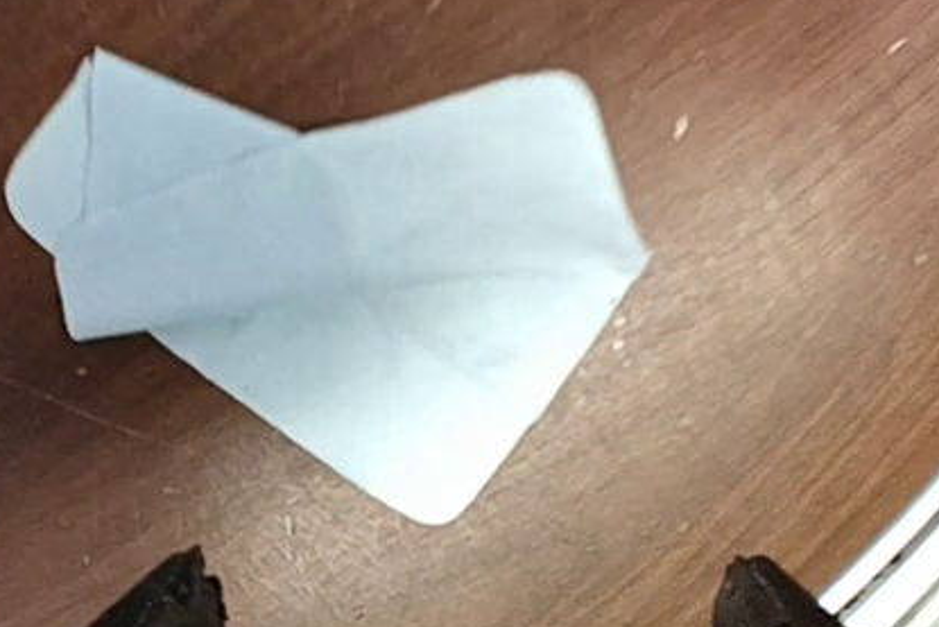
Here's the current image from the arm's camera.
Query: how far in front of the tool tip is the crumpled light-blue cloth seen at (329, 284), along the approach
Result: About 3.4 inches.
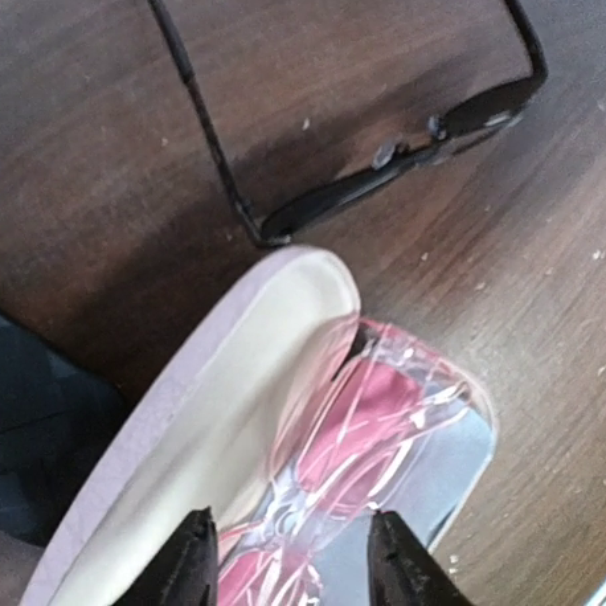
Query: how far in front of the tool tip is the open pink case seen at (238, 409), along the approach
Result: About 1.5 inches.
